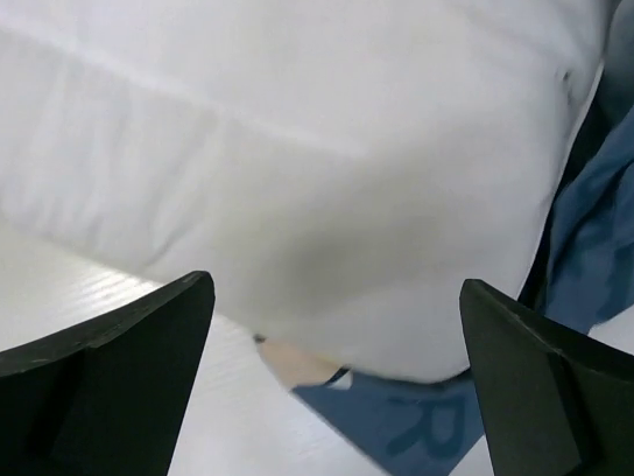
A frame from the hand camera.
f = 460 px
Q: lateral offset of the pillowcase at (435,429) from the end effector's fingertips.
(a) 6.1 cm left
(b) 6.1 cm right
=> b
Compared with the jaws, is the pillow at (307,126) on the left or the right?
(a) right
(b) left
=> b
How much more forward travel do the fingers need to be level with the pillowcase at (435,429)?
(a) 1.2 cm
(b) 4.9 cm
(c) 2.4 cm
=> a
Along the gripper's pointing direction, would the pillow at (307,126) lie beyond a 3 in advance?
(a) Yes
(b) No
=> a
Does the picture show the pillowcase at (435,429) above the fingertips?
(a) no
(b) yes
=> a
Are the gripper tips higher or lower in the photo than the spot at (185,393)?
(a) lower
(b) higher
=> b
